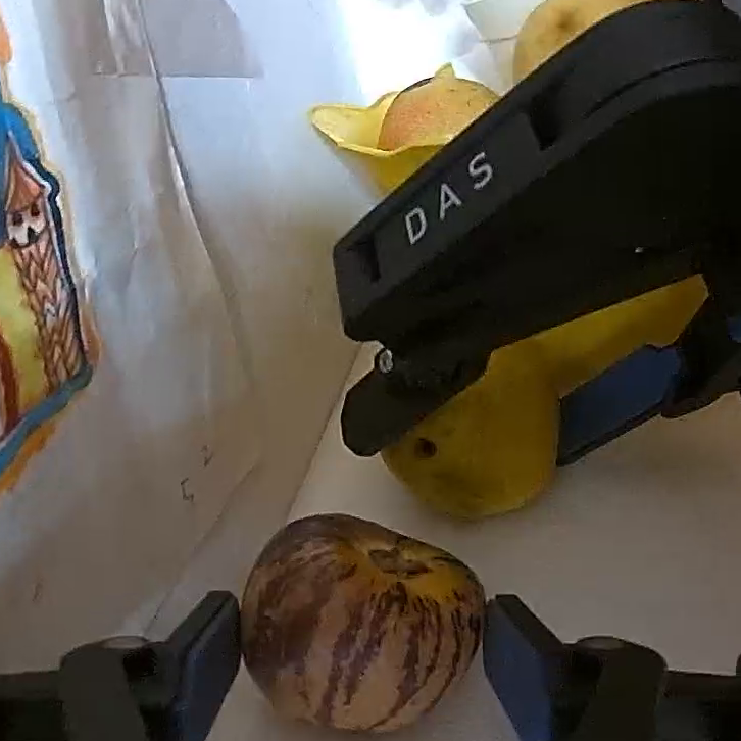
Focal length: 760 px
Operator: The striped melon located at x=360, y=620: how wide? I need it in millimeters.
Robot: 44
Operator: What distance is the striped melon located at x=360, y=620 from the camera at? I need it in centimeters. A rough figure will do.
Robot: 13
